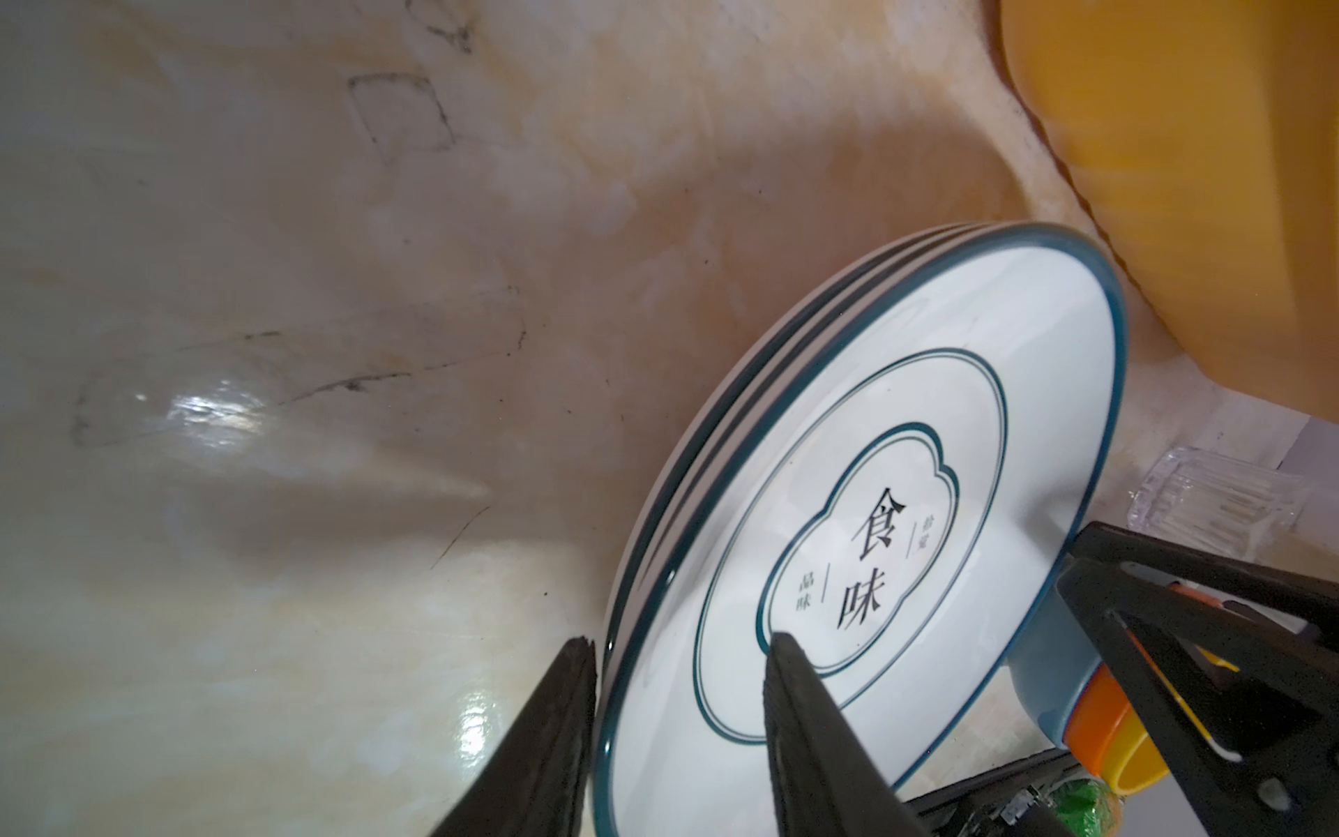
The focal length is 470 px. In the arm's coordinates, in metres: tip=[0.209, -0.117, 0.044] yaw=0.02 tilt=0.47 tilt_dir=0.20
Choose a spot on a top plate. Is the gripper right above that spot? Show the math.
Top plate: at (881, 513)
Spot straight below the gripper: (661, 652)
Error right in the image ≈ 0.082 m
Error up in the image ≈ -0.002 m
Image right, in the arm's axes = (cos(yaw), sin(yaw)) = (cos(0.02), sin(0.02)) = (1.000, 0.020)
Image up, in the arm's axes = (-sin(yaw), cos(yaw)) = (-0.020, 1.000)
Move = error right × image right + error up × image up = 0.082 × (1.000, 0.020) + (-0.002) × (-0.020, 1.000) = (0.082, 0.000) m
Goal = tip + move = (0.209, -0.117) + (0.082, 0.000) = (0.291, -0.117) m
Distance to move = √(0.082² + 0.000²) = 0.082 m
Lined up (within 0.02 m)? 0.082 ≥ 0.02, so no
